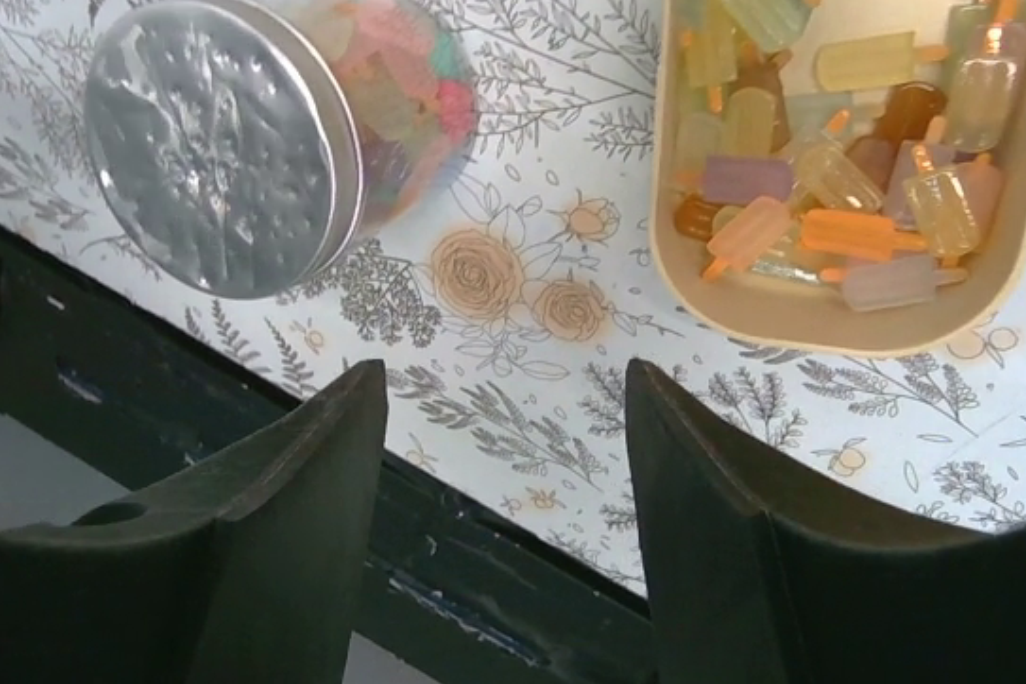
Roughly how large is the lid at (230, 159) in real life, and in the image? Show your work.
Actual span ≈ 8.2 cm
Opposite edges: (153, 4), (293, 285)
Span in the image = √((293 − 153)² + (285 − 4)²) = 314 px
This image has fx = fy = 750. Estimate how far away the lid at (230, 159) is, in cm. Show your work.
Distance = focal length × actual span / span in the image = 750 × 8.2 / 314 = 19.6 cm
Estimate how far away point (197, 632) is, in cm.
6.1
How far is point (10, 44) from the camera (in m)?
0.341
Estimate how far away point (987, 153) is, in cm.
21.2
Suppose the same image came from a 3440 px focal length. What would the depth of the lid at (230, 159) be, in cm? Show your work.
Distance = focal length × actual span / span in the image = 3440 × 8.2 / 314 = 89.8 cm
